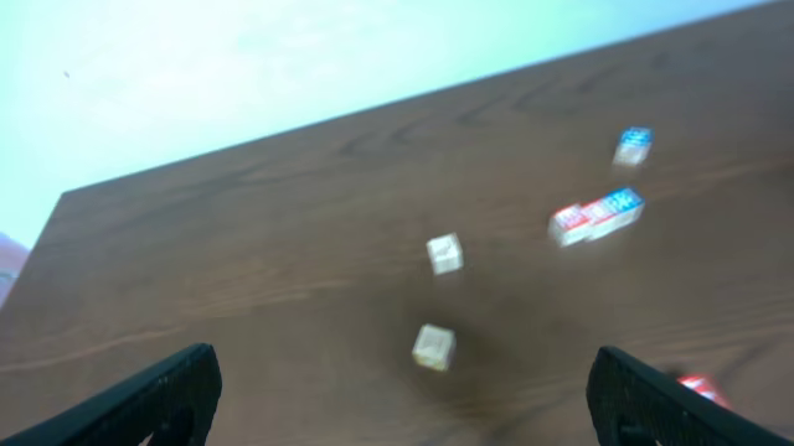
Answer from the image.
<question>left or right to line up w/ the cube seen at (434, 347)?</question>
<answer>Right</answer>
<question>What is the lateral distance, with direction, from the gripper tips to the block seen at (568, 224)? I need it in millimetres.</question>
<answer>Right: 188 mm</answer>
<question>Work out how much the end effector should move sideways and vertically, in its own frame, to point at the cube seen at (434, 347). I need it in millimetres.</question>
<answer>Right: 34 mm and down: 205 mm</answer>
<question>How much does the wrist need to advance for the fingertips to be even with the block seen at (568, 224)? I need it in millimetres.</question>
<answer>332 mm</answer>
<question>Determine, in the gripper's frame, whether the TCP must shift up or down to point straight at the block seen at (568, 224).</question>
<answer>Down</answer>
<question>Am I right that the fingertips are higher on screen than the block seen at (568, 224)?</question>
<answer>No</answer>
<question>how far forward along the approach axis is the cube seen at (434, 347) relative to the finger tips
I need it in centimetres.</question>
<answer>22.4 cm</answer>
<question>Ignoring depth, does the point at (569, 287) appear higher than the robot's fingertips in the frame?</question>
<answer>Yes</answer>
